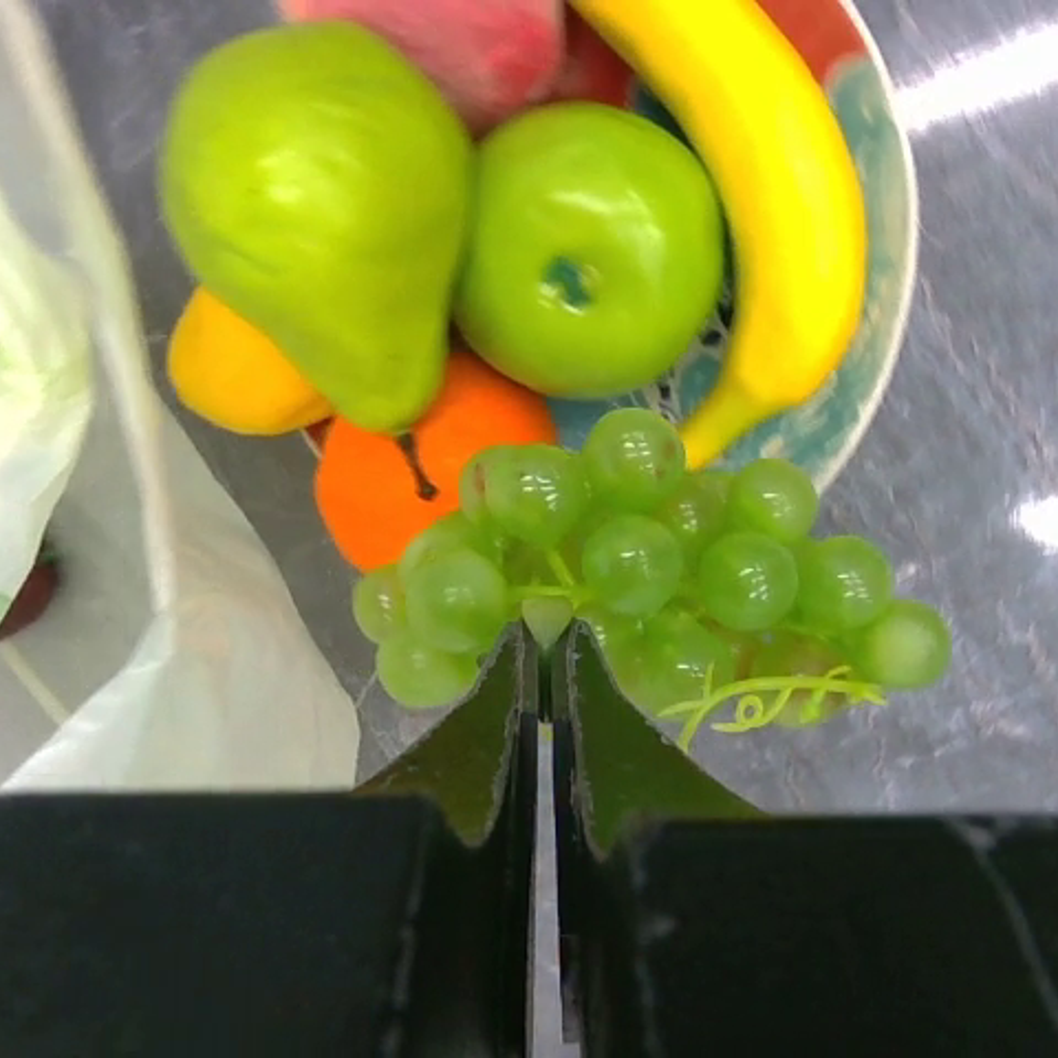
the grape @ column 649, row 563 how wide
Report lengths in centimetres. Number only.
2.0
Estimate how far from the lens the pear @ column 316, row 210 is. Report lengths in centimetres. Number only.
18.1
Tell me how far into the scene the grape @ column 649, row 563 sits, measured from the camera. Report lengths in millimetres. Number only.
156
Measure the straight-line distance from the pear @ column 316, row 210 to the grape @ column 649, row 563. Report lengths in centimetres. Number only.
10.3
